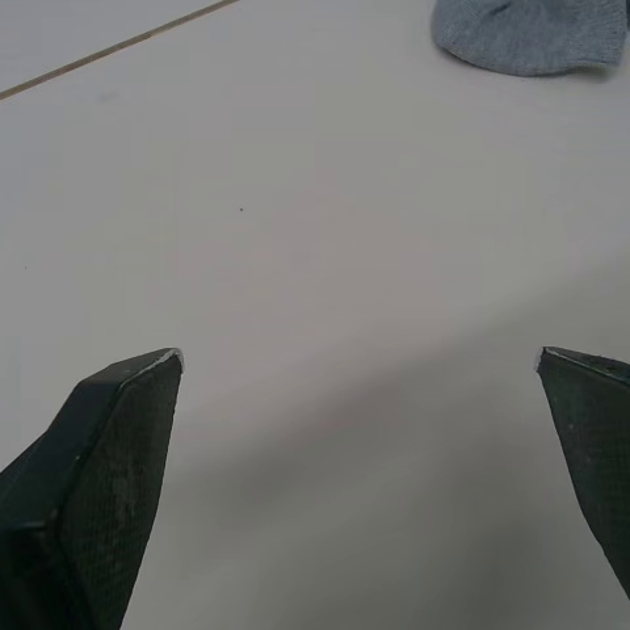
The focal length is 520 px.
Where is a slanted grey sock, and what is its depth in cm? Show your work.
Position in the image: (526, 38)
Opposite edges: (433, 38), (625, 38)
Apparent size = 625 - 433 = 192 px
Real size ≈ 7.3 cm
Depth = focal length × real size / apparent size = 520 × 7.3 / 192 = 19.8 cm
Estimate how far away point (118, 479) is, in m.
0.069
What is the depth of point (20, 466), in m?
0.063
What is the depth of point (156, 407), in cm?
8.7
